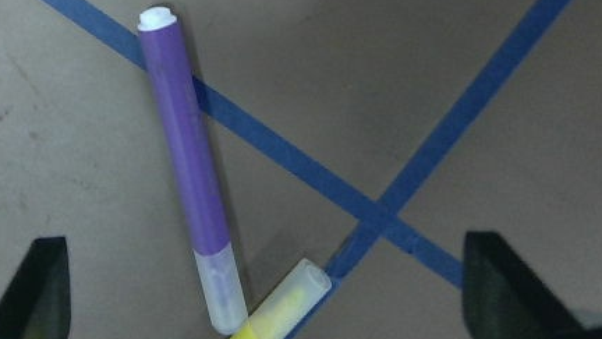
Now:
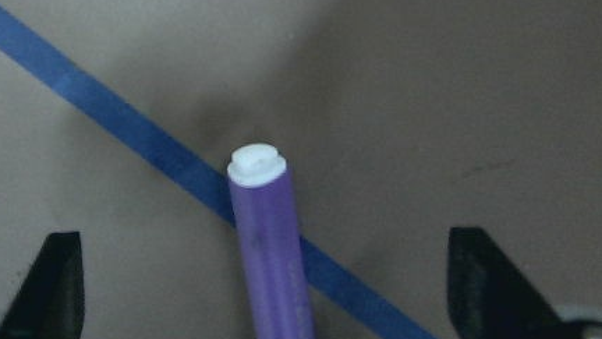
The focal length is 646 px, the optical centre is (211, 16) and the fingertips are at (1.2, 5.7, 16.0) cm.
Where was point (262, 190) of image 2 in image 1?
[160, 33]
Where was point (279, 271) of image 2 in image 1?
[178, 91]
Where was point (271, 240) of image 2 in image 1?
[170, 69]
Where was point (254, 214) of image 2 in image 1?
[157, 50]
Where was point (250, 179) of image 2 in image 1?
[151, 27]
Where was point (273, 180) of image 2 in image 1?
[167, 27]
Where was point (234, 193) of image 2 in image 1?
[142, 38]
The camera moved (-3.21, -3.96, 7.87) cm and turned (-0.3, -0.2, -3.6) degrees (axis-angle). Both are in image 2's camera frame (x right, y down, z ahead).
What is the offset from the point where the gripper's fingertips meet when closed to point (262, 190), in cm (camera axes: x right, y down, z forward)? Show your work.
Match in image 1: (160, 33)
Lens distortion: small
Without the rotation = (160, 33) rotated by (0.3, 0.2, 3.6) degrees = (161, 26)
Disparity in y = 26 - 190 = -164 px
Pixels from centre = 26 - 16 = 10 px
Depth = (focal length * move down - pixels from centre * move ahead) / disparity = (646 * (-3.96) - 10 * 7.87) / (-164) = (-2558.16 - 78.7) / (-164) = -2636.86 / (-164) = 16.1 cm
Right of the camera = (x - centre x) * depth / focal length = (262 - 211) * 16.1 / 646 = 1.3 cm
Down from the camera = (y - centre y) * depth / focal length = (190 - 16) * 16.1 / 646 = 4.3 cm
From the fingertips = (right, down, depth) - fingertips = (1.3, 4.3, 16.1) - (1.2, 5.7, 16.0) = (0.1, -1.4, 0.1) cm
Would the fingertips close on that exact spot? maybe
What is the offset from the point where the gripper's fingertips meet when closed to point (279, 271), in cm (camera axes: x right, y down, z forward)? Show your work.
Match in image 1: (178, 91)
Lens distortion: small
Without the rotation = (178, 91) rotated by (0.3, 0.2, 3.6) degrees = (176, 85)
Disparity in y = 85 - 271 = -186 px
Pixels from centre = 85 - 16 = 69 px
Depth = (focal length * move down - pixels from centre * move ahead) / disparity = (646 * (-3.96) - 69 * 7.87) / (-186) = (-2558.16 - 543.03) / (-186) = -3101.19 / (-186) = 16.7 cm
Right of the camera = (x - centre x) * depth / focal length = (279 - 211) * 16.7 / 646 = 1.8 cm
Down from the camera = (y - centre y) * depth / focal length = (271 - 16) * 16.7 / 646 = 6.6 cm
From the fingertips = (right, down, depth) - fingertips = (1.8, 6.6, 16.7) - (1.2, 5.7, 16.0) = (0.6, 0.9, 0.7) cm
Would the fingertips close on that exact spot? maybe
